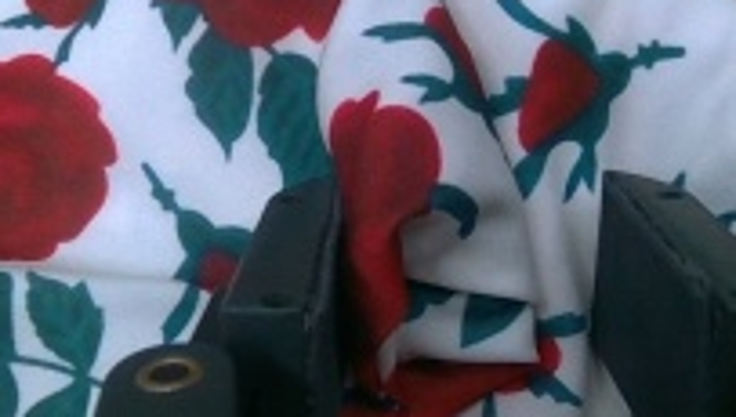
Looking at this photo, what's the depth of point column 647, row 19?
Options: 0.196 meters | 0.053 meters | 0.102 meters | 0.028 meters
0.102 meters
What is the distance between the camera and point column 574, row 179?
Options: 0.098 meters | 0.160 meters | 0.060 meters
0.098 meters
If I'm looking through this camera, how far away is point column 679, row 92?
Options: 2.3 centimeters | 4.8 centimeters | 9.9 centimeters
9.9 centimeters
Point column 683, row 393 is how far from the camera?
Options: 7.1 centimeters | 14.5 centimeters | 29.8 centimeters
7.1 centimeters
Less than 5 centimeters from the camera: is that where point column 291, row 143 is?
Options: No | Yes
No
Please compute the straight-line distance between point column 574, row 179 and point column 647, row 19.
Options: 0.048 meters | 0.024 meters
0.024 meters
